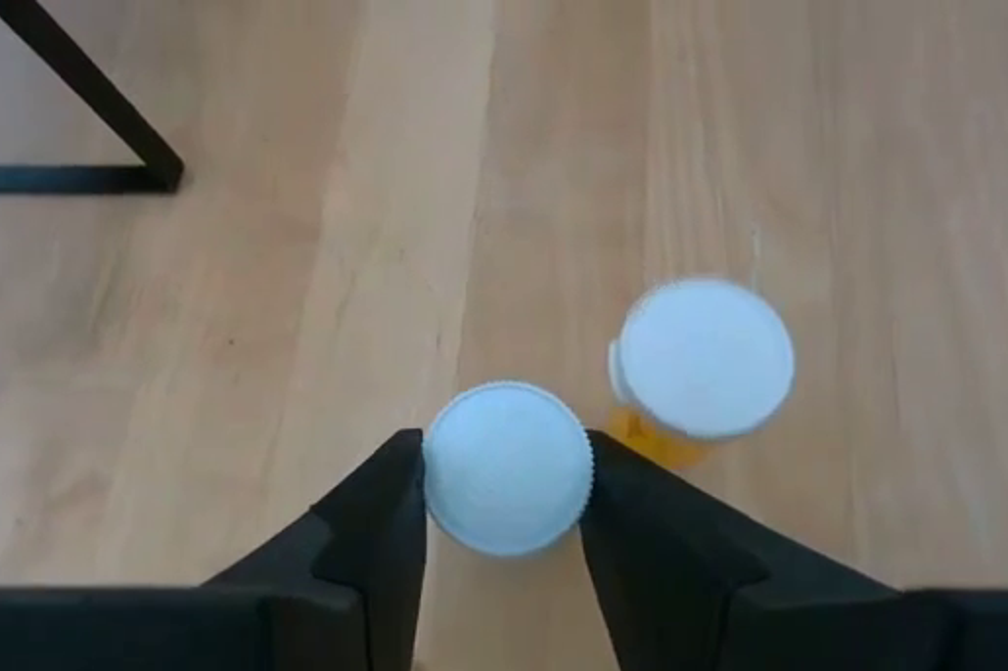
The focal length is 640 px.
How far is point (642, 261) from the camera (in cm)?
16.9
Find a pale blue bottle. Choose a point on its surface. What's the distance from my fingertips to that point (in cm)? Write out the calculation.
Where the fingertips would meet: at (500, 469), depth ≈ 11.0 cm
Pale blue bottle: at (507, 466), depth ≈ 9.1 cm
Ahead = object depth - fingertip depth = 9.1 - 11.0 = -1.9 cm
Right of the fingertips ≈ -0.1 cm
Down from the fingertips ≈ -0.4 cm
Total distance = √(ahead² + right² + down²) = √((-1.9)² + (-0.1)² + (-0.4)²) = 1.9 cm
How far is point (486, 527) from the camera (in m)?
0.089
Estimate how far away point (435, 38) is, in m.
0.207
